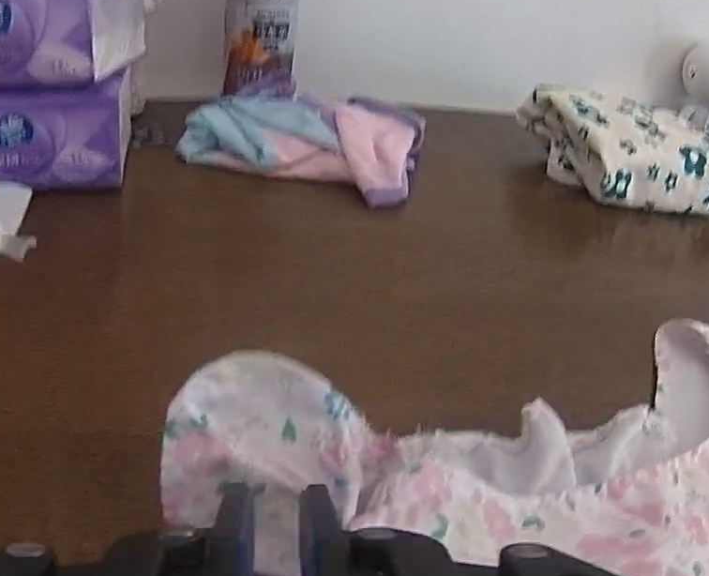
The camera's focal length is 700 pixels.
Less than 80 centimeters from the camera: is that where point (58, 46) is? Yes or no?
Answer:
Yes
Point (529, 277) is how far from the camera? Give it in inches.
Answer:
16.0 inches
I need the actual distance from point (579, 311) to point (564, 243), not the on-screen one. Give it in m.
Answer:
0.090 meters
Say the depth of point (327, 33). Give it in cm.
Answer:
64.9 centimeters
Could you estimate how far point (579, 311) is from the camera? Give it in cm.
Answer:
38.1 centimeters
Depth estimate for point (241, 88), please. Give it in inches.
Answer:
23.2 inches
